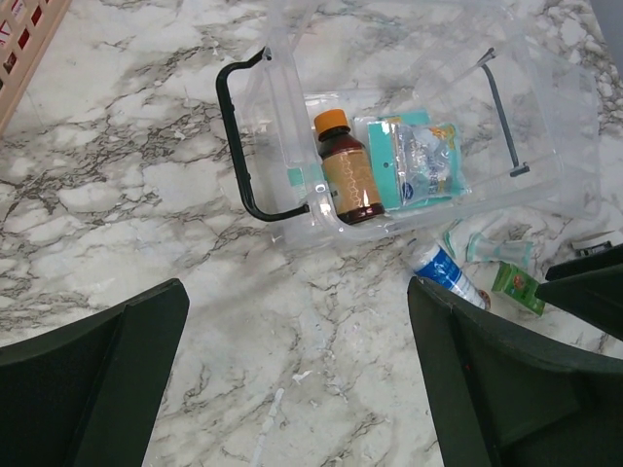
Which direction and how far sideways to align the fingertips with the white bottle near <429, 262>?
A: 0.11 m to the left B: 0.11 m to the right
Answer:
B: 0.11 m to the right
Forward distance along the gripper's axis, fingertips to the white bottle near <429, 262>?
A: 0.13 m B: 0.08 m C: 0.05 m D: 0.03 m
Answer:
A: 0.13 m
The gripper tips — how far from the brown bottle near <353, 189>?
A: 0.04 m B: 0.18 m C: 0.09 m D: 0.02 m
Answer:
B: 0.18 m
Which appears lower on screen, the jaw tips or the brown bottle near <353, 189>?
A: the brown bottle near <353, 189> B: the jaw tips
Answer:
B: the jaw tips
